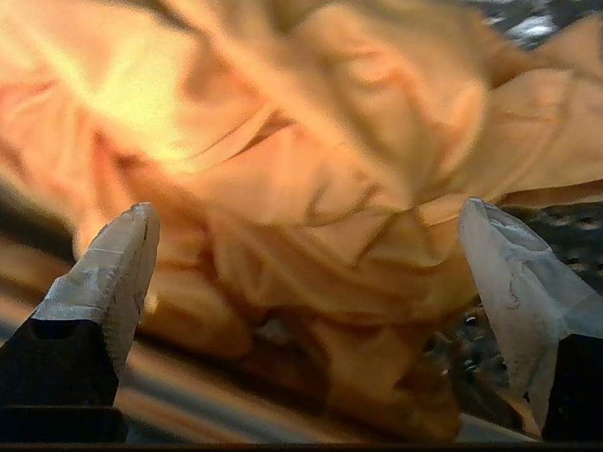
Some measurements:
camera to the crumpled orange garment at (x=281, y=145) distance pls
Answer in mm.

~140 millimetres.

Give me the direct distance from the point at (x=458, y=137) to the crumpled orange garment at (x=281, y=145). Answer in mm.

~62 millimetres.

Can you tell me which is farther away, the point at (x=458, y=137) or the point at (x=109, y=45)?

The point at (x=458, y=137).

